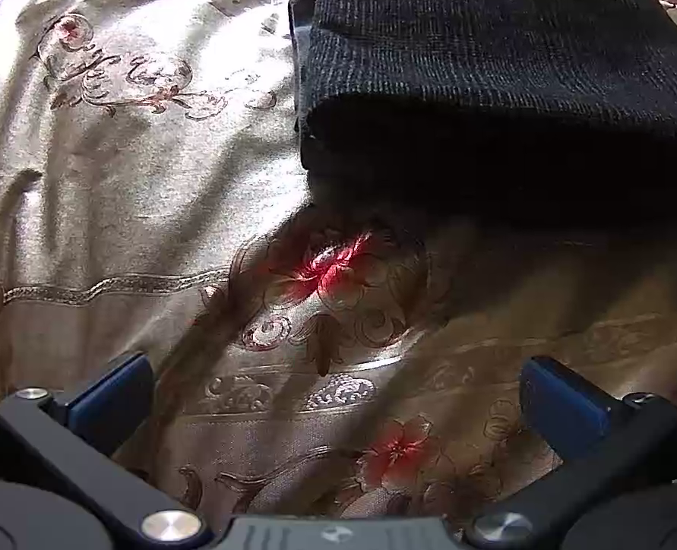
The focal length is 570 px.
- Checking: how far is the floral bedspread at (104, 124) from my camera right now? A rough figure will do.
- It's 0.27 m away.
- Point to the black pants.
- (507, 71)
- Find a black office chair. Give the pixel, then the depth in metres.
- I don't see any black office chair in this image.
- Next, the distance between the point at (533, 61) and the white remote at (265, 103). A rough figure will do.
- I don't see any white remote in this image.
